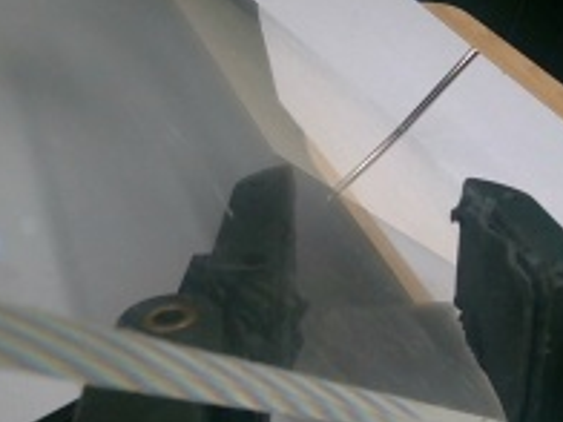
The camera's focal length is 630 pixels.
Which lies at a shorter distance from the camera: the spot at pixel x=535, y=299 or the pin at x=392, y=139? spot at pixel x=535, y=299
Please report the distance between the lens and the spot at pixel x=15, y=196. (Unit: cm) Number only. 27
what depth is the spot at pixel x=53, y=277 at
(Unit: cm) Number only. 25
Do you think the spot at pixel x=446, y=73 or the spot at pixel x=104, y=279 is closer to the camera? spot at pixel x=104, y=279
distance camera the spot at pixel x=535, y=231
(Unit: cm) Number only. 8
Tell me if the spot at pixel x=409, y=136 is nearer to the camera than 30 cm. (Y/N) N
